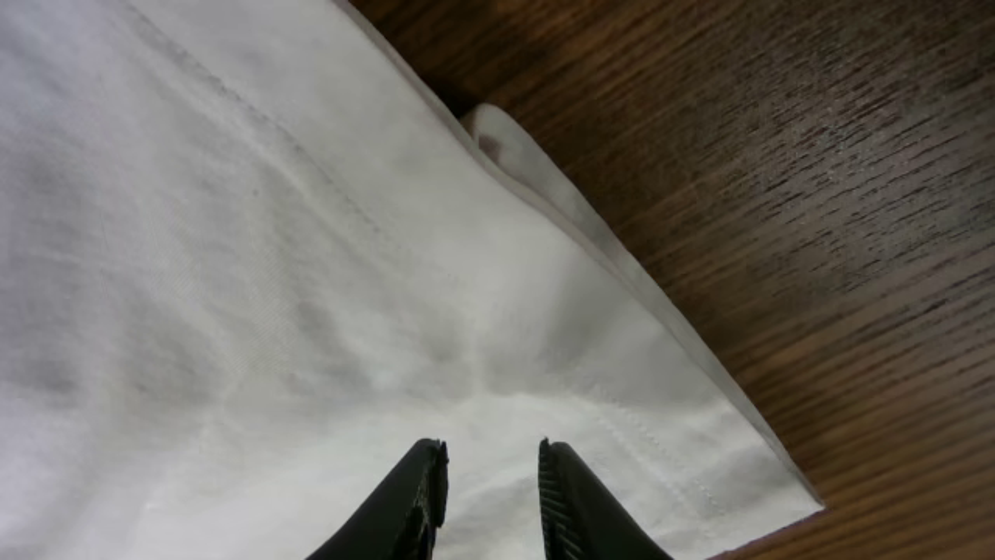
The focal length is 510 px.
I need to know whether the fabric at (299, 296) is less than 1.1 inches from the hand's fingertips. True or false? false
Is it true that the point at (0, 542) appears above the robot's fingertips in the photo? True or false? false
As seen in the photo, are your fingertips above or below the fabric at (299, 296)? below
